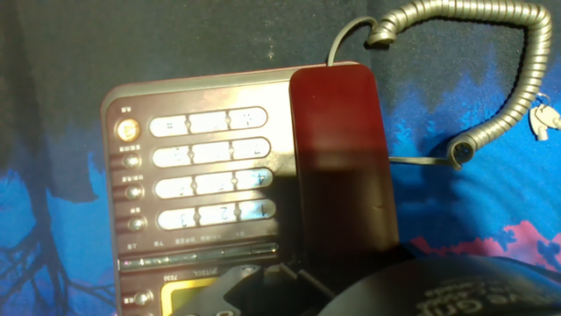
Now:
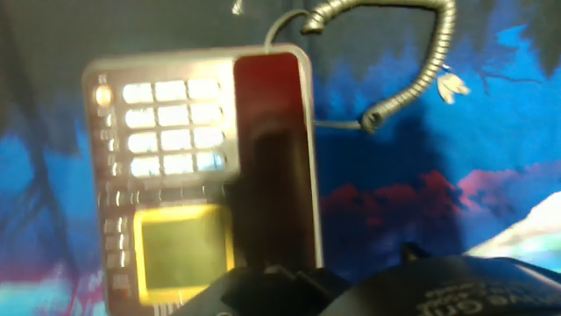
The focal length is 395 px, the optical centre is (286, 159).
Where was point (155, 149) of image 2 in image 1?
[189, 194]
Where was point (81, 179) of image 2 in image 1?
[92, 230]
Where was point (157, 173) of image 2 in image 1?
[192, 225]
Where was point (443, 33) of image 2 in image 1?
[537, 54]
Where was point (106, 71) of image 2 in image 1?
[131, 98]
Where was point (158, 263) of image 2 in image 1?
out of view
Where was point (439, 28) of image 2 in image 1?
[532, 48]
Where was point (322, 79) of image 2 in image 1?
[388, 109]
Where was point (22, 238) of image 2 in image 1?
[15, 303]
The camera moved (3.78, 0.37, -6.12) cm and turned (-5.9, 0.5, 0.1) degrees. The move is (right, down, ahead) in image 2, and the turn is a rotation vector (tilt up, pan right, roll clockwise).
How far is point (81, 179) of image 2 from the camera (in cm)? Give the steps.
Same point in image 1: (92, 230)
Lens distortion: small
Corrected for the turn = (92, 230) rotated by (5.9, -0.5, -0.1) degrees = (90, 189)
Shift in y = 189 - 179 = 10 px
Pixels from centre = 189 - 159 = 30 px
Depth = (focal length * move down - pixels from centre * move ahead) / shift = (395 * 0.37 - 30 * (-6.12)) / 10 = (146.15 - (-183.6)) / 10 = 329.75 / 10 = 33.0 cm
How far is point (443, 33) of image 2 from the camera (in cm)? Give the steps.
Same point in image 1: (537, 54)
Lens distortion: small
Corrected for the turn = (537, 54) rotated by (5.9, -0.5, -0.1) degrees = (540, 9)
Shift in x = 540 - 443 = 97 px
Pixels from centre = 540 - 286 = 254 px
Depth = (focal length * move right - pixels from centre * move ahead) / shift = (395 * 3.78 - 254 * (-6.12)) / 97 = (1493.1 - (-1554.48)) / 97 = 3047.58 / 97 = 31.4 cm
